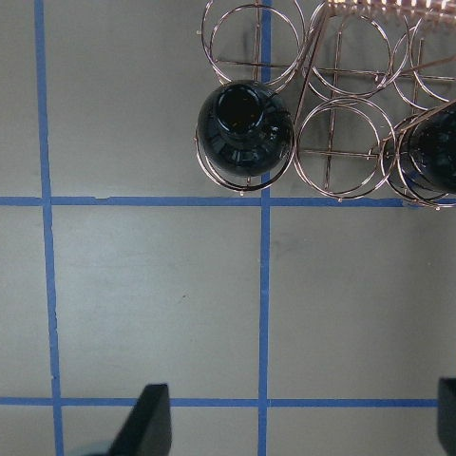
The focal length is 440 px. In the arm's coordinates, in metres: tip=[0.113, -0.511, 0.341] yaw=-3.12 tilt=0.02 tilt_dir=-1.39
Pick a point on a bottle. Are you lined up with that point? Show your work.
Bottle: at (245, 125)
Where the gripper would land: (281, 258)
Gap right in the picture ≈ -0.023 m
Gap up in the picture ≈ 0.108 m
Picture right, in the arm's axes = (cos(yaw), sin(yaw)) = (cos(-3.12), sin(-3.12)) = (-1.000, -0.022)
Picture up, in the arm's axes = (-sin(yaw), cos(yaw)) = (0.022, -1.000)
Move = gap right × picture right + gap up × picture up = -0.023 × (-1.000, -0.022) + 0.108 × (0.022, -1.000) = (0.025, -0.107) m
Goal = tip + move = (0.113, -0.511) + (0.025, -0.107) = (0.138, -0.618) m
Distance to move = √(0.025² + (-0.107)²) = 0.110 m
Lined up (within 0.02 m)? 0.110 ≥ 0.02, so no
